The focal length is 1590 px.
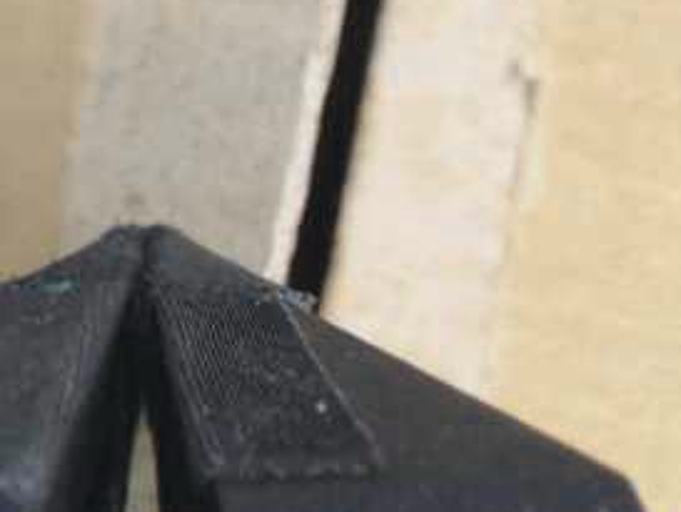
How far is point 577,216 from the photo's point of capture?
0.218 m

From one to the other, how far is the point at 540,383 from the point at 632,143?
0.116ft

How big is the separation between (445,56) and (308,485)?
14.2 centimetres

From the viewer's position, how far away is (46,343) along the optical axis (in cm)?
11.0

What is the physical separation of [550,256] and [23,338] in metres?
0.116

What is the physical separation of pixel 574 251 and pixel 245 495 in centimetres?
14.2

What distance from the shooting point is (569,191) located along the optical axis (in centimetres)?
21.8

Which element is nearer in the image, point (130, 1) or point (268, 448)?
point (268, 448)

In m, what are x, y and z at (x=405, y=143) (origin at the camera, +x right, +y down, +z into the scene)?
(0.009, -0.015, 0.214)

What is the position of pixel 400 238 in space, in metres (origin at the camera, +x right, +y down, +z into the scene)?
(0.008, -0.002, 0.212)

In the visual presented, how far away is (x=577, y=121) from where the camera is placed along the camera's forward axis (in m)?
0.220

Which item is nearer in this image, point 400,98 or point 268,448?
point 268,448

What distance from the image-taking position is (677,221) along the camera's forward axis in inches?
8.71

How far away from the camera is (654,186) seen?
0.725 ft

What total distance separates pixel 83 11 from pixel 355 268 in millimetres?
49

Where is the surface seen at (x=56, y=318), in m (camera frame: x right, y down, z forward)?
(-0.021, 0.005, 0.119)

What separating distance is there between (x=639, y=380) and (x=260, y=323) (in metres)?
0.108

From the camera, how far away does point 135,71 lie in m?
0.203

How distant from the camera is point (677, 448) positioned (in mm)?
217

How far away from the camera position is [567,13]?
22.1 centimetres
